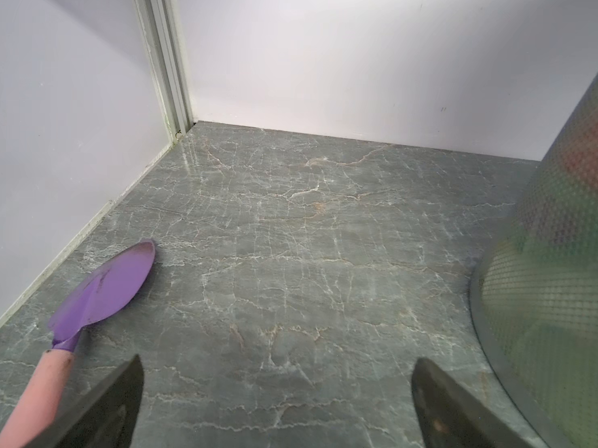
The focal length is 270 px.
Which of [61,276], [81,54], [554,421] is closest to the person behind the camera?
[554,421]

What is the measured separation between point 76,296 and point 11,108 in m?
0.171

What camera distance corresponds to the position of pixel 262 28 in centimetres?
36.3

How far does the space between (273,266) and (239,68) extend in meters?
0.302

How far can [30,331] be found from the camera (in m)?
0.187

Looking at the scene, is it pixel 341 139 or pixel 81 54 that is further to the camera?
pixel 341 139

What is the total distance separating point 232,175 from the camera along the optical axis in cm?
33.9

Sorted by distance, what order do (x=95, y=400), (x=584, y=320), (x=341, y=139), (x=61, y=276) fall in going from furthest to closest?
(x=341, y=139) → (x=61, y=276) → (x=584, y=320) → (x=95, y=400)

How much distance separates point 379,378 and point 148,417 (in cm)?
15.0

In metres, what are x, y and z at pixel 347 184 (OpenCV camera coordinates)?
(0.056, -0.044, 0.337)

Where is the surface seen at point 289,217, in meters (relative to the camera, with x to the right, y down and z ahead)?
(-0.012, -0.007, 0.293)

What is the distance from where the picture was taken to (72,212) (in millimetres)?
287

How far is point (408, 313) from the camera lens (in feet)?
0.738

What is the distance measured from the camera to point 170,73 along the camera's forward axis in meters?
0.397

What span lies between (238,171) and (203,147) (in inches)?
3.21

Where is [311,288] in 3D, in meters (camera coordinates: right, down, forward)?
(0.010, 0.051, 0.234)

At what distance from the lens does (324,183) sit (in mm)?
338

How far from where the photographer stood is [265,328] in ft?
0.678

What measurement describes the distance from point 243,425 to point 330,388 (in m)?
0.059

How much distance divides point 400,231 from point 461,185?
0.392ft

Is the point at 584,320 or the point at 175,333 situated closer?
the point at 584,320

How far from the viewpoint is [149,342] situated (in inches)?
7.53

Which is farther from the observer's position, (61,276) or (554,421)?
(61,276)
